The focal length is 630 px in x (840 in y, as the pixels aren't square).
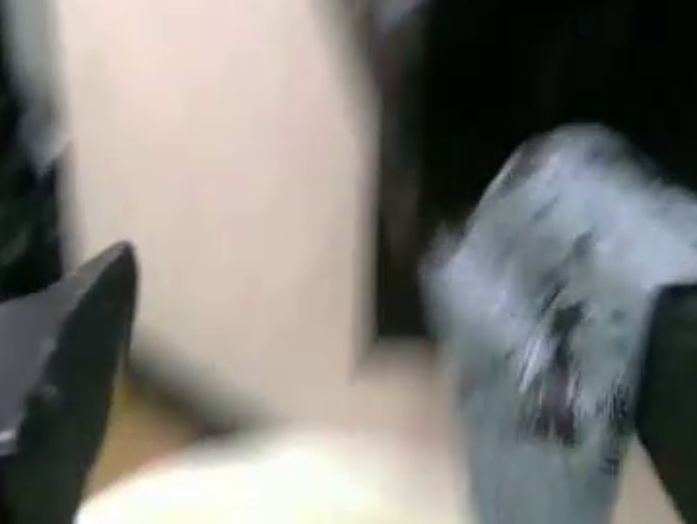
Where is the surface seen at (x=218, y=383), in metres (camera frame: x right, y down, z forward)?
(-0.148, 0.103, 0.703)

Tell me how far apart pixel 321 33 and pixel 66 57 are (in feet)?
1.222

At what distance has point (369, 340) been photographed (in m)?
0.551

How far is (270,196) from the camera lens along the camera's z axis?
57.5 cm

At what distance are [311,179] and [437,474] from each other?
219 mm

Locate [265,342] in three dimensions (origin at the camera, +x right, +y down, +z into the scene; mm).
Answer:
(-86, 61, 638)

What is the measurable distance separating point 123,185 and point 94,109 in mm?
73

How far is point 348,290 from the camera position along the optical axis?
55.0 cm

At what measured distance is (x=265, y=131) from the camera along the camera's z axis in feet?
1.820

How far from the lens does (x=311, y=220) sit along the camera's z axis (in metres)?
0.553

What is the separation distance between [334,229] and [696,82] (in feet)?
0.925

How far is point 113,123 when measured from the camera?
2.247 ft

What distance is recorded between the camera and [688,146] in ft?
1.125

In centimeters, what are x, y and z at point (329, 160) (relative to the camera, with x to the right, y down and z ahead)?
(-1.7, -6.3, 52.2)

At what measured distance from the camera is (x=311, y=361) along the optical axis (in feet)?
1.989

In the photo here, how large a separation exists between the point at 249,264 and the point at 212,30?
17.1 cm

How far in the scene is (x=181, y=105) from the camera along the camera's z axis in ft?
1.998

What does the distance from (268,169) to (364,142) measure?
0.109 meters
